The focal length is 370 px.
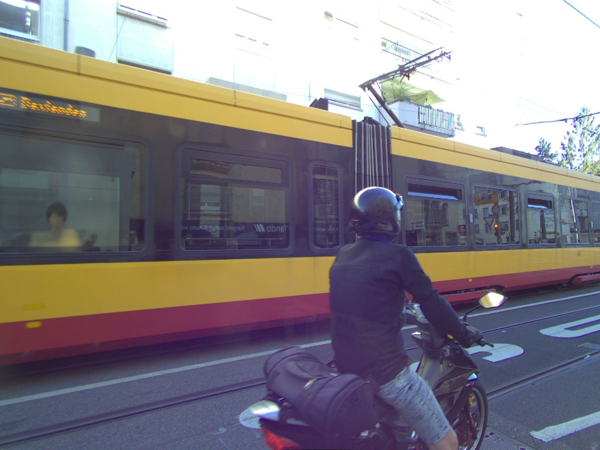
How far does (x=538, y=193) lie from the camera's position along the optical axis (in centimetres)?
889

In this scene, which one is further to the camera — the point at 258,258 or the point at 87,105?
the point at 258,258

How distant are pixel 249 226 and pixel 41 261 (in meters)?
3.91

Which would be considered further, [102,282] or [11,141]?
[11,141]

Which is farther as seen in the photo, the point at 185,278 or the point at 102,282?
the point at 185,278

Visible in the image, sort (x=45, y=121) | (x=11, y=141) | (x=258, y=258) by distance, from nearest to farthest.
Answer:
(x=45, y=121), (x=258, y=258), (x=11, y=141)

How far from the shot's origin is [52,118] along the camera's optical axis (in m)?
3.79

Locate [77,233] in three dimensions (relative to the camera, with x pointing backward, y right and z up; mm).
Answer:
(-3864, -2243, -82)

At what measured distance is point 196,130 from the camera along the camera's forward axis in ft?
14.9

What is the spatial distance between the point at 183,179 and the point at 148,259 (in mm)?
953

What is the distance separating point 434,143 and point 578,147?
6031 centimetres

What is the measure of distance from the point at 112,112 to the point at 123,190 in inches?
31.4

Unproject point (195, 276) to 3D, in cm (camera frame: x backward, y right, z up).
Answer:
(-439, -122, -58)

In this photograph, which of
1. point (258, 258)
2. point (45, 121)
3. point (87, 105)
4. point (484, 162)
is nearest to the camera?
point (45, 121)

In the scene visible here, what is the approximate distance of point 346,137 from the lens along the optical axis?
5659 mm

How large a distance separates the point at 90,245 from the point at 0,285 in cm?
78

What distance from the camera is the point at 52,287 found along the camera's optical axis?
3.70 m

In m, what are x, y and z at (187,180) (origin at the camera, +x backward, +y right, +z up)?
(-4.42, -1.32, 0.50)

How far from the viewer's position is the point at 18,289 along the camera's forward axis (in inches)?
140

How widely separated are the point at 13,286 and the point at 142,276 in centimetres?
109

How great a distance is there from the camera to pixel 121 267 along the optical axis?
4.01 metres

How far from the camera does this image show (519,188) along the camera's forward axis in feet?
27.3

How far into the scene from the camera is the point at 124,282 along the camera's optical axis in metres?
4.01
